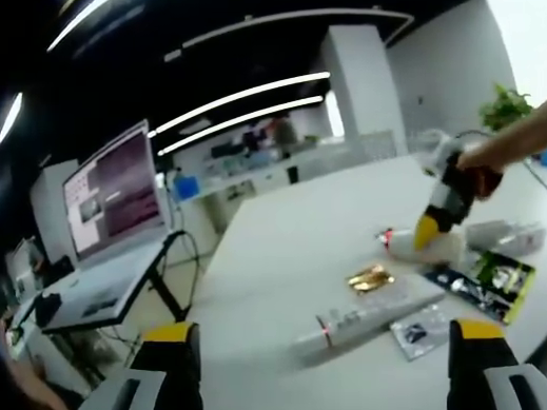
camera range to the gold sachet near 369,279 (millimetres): 288
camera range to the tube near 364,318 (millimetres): 199
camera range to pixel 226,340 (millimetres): 267
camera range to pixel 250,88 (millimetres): 4105
